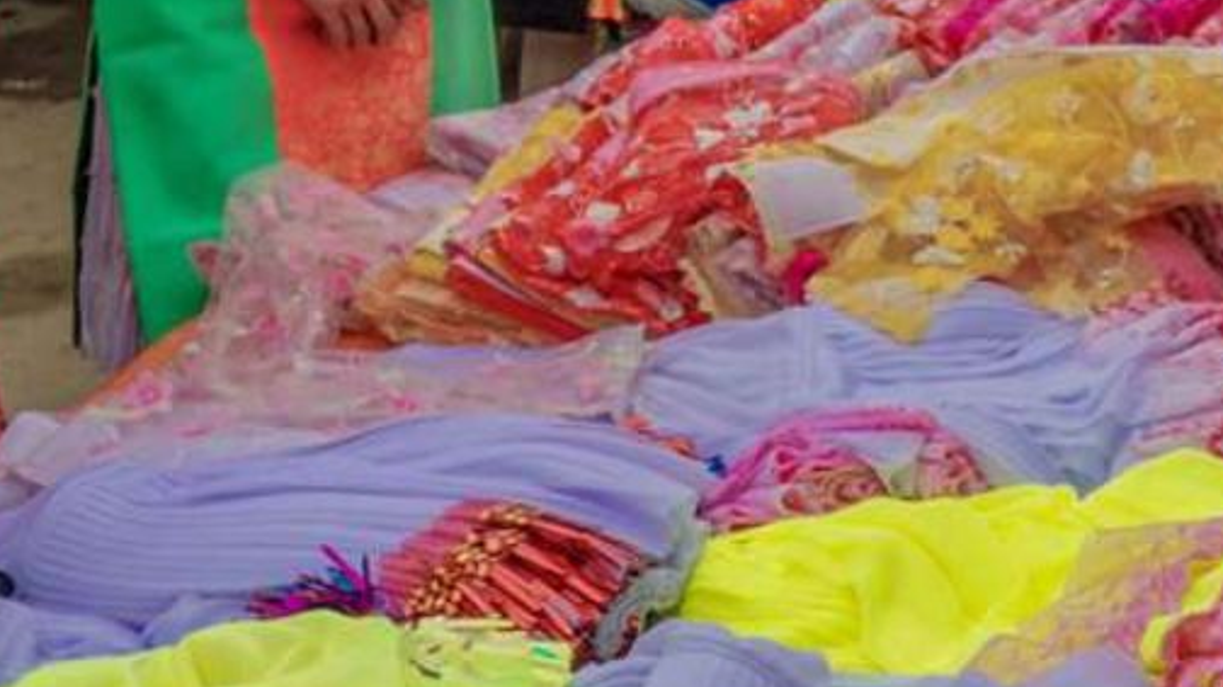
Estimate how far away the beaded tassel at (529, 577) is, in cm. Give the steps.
Endpoints: (397, 549), (629, 592)
Real span ≈ 20.5 cm
Apparent span = √((629 − 397)² + (592 − 549)²) = 236 px
Focal length ≈ 3160 px
Distance = focal length × real span ÷ apparent span = 3160 × 20.5 ÷ 236 = 274.5 cm
